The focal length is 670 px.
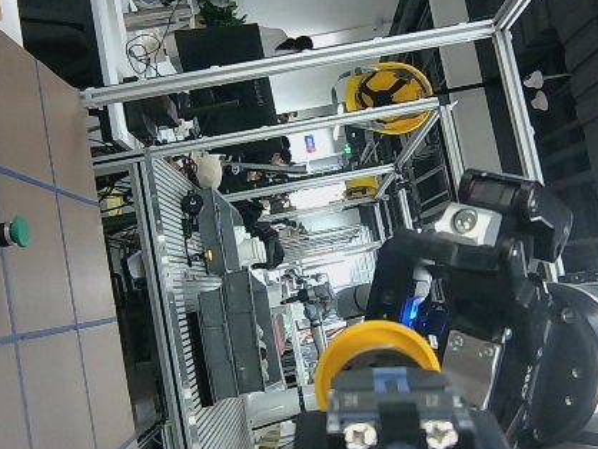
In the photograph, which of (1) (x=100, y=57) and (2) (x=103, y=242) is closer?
(2) (x=103, y=242)

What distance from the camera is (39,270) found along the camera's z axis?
101.6 centimetres

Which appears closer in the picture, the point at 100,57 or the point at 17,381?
the point at 17,381

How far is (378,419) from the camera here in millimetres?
140

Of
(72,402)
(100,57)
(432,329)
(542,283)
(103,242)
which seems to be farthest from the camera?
(100,57)

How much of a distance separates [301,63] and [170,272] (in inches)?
29.06

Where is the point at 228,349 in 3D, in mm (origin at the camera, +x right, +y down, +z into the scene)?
(-214, 381, 2069)

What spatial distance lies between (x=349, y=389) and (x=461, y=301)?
4.82 inches

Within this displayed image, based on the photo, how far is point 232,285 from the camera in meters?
2.113

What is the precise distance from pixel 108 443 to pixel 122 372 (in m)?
0.164

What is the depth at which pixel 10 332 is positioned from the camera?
2.923 ft

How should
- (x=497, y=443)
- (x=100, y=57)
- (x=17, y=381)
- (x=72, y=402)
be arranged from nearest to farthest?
(x=497, y=443) → (x=17, y=381) → (x=72, y=402) → (x=100, y=57)

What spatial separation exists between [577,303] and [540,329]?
5.0 centimetres

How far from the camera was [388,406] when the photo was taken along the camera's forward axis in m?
0.143

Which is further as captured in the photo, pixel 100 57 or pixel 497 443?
pixel 100 57

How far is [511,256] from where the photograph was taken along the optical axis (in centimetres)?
23.9

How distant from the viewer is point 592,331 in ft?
0.962

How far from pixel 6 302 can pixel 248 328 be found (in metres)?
1.228

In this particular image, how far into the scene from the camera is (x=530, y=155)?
137.2 centimetres

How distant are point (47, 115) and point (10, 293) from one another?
38.5 centimetres

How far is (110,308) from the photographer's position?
1.292m

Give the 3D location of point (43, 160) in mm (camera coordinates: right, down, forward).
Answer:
(-411, -103, 1111)

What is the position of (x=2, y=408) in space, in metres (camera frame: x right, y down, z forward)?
(-0.352, 0.219, 0.828)
